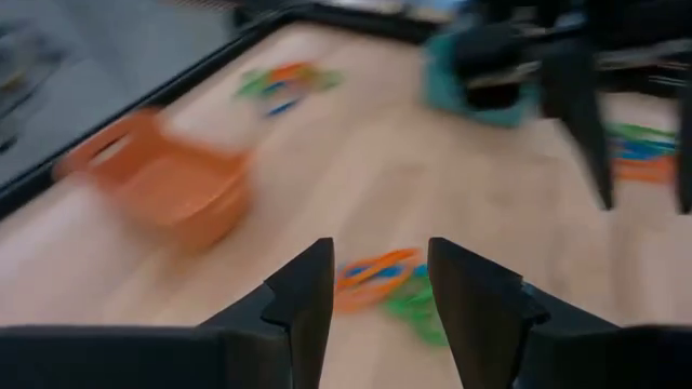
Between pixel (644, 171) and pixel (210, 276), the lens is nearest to pixel (210, 276).
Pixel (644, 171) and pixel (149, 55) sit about 267 centimeters from each other.
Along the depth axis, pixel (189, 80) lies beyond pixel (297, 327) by 43 centimeters.
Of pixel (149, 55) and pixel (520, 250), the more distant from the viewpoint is pixel (149, 55).
